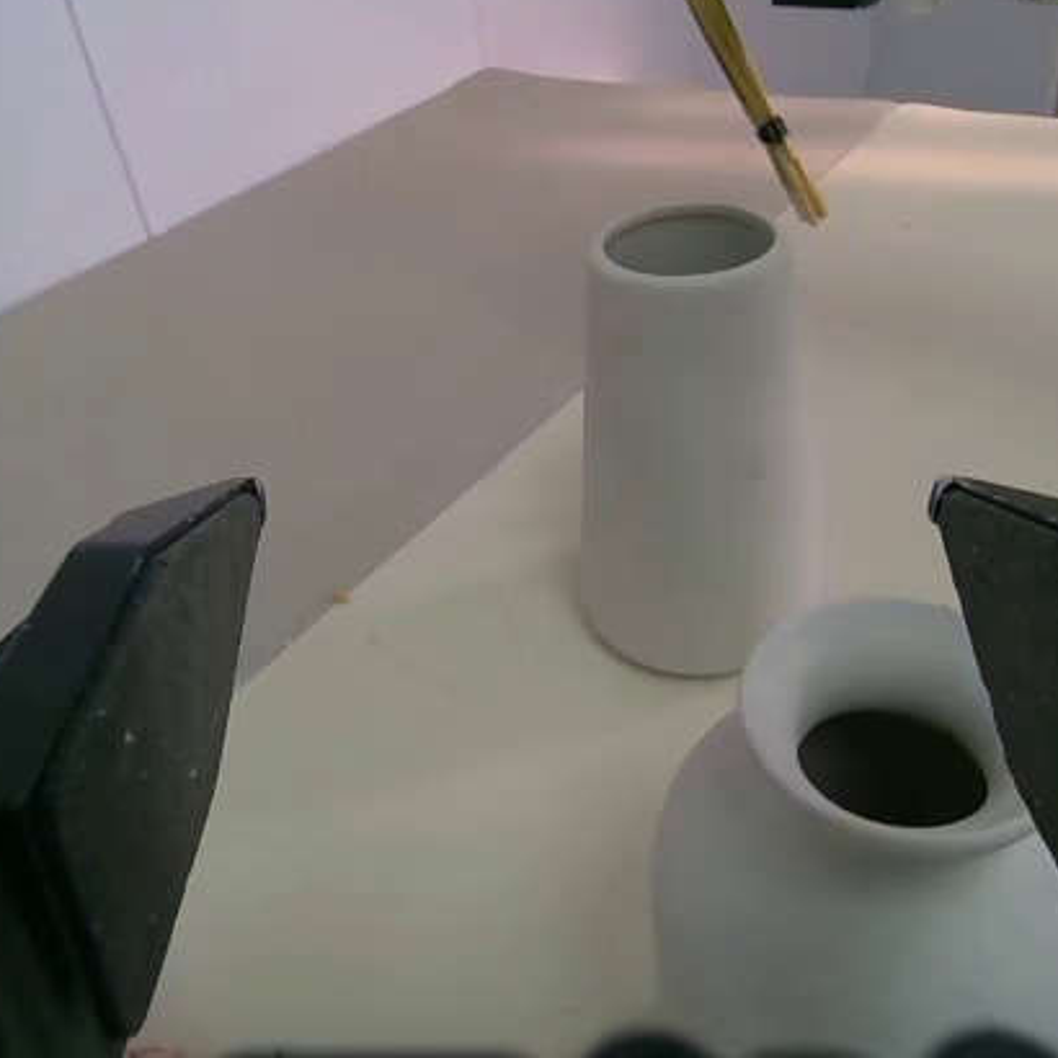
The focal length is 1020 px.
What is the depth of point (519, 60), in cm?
100.1
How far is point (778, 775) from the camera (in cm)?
14.5
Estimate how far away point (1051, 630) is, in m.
0.081
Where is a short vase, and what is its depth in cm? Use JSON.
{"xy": [883, 852], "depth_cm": 13.7}
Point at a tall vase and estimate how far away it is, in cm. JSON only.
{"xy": [687, 439], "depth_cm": 28.1}
